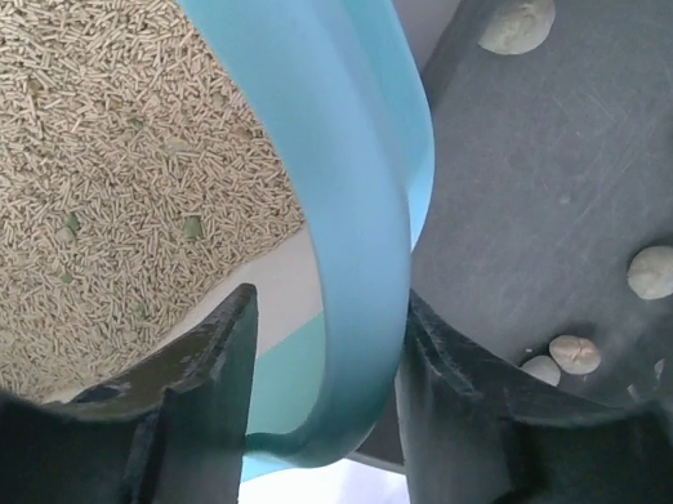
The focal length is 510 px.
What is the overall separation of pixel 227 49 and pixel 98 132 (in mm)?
185

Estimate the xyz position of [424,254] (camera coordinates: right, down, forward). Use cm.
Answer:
(5.1, 0.1, 29.5)

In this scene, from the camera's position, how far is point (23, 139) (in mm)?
223

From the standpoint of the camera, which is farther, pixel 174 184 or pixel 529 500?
pixel 174 184

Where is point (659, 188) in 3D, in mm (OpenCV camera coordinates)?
(188, -37, 291)

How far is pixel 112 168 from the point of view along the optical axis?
0.240m

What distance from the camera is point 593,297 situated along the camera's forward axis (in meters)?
0.330

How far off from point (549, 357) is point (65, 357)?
1.016 ft

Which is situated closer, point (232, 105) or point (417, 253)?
point (232, 105)

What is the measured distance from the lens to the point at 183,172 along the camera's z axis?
0.820 feet

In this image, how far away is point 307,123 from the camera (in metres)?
0.079

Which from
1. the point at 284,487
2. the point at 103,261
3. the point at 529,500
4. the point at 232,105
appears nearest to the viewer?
the point at 529,500

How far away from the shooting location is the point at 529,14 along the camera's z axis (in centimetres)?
21.0

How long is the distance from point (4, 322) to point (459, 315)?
26.4cm

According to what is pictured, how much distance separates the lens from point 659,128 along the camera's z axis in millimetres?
269

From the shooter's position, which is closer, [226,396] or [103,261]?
[226,396]

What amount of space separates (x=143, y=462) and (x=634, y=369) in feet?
1.214

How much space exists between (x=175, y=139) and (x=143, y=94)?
0.085ft

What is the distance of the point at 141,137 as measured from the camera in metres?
0.237

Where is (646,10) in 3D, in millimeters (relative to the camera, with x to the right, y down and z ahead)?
(147, -115, 235)

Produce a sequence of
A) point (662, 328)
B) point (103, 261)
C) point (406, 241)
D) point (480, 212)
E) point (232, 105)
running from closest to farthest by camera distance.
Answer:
point (406, 241) < point (232, 105) < point (103, 261) < point (480, 212) < point (662, 328)

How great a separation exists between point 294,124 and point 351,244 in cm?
2.4

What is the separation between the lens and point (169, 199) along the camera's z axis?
255mm
